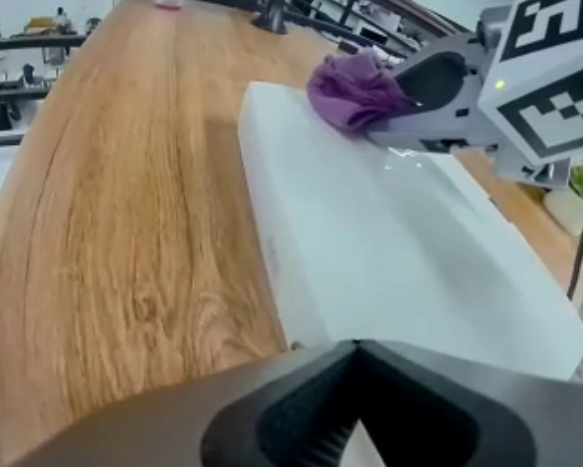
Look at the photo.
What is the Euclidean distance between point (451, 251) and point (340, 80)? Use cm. The distance is about 16.0 centimeters.
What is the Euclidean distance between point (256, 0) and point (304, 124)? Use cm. The distance is about 78.7 centimeters.
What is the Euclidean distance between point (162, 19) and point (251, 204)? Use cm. The distance is about 48.5 centimeters.
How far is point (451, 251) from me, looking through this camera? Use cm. 16.0 centimeters or so.
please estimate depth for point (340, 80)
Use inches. Point (340, 80) sits about 7.9 inches away.
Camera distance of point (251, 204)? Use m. I'd estimate 0.227 meters.
